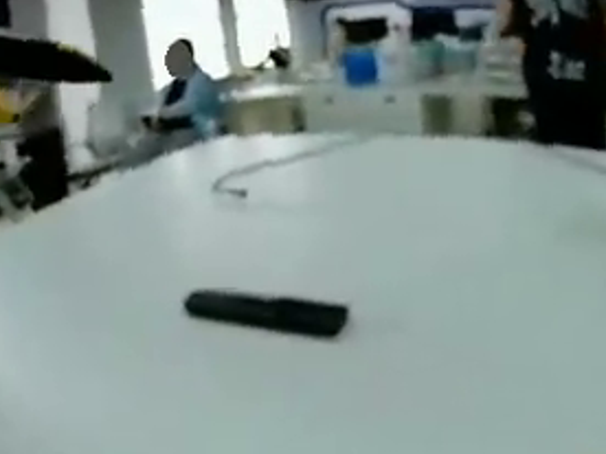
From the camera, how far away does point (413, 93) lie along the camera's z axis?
2646 mm

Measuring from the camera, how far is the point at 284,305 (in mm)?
386

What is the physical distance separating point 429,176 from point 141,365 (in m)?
0.586

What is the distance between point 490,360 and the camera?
1.005 ft

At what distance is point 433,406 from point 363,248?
25.5 cm

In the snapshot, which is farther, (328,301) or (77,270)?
(77,270)

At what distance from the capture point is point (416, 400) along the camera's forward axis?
0.914 feet

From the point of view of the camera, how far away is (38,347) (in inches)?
15.02

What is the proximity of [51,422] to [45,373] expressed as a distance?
69mm

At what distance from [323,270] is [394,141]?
2.292 feet

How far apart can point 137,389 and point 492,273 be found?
1.119 feet

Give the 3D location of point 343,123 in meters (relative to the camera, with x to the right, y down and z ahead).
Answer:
(0.247, -0.644, 2.829)

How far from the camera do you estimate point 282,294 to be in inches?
16.94

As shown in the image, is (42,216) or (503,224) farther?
(42,216)

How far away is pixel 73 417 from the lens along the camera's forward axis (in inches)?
11.27

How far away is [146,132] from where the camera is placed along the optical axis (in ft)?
9.389

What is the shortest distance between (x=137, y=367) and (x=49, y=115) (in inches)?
100.12

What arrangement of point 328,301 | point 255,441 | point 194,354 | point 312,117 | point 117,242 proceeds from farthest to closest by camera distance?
point 312,117 → point 117,242 → point 328,301 → point 194,354 → point 255,441

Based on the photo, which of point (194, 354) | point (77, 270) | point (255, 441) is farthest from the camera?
point (77, 270)

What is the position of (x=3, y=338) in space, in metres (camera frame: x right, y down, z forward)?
(-0.314, 0.105, 0.403)

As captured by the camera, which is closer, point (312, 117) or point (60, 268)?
point (60, 268)

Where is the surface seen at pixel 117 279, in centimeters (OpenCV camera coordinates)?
(-21.4, 5.6, 50.3)

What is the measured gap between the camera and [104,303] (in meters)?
0.450
